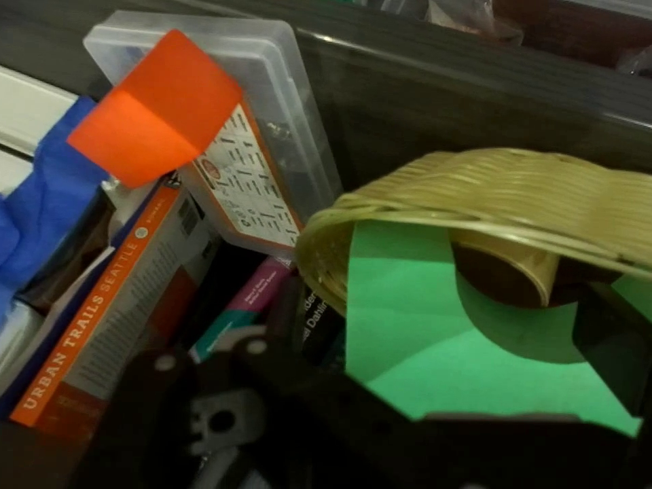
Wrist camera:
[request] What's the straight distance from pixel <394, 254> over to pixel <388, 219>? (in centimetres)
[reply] 1.3 centimeters
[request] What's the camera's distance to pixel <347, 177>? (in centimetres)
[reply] 27.6 centimeters
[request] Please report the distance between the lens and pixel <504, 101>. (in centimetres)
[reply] 19.0 centimeters
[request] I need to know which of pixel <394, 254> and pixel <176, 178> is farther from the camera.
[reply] pixel <176, 178>
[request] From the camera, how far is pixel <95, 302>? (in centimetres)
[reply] 29.2 centimeters
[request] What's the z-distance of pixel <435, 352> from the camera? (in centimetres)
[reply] 18.4 centimeters
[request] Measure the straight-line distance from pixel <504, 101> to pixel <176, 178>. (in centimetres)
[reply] 22.4 centimeters
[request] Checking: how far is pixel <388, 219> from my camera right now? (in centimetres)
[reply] 17.4 centimeters
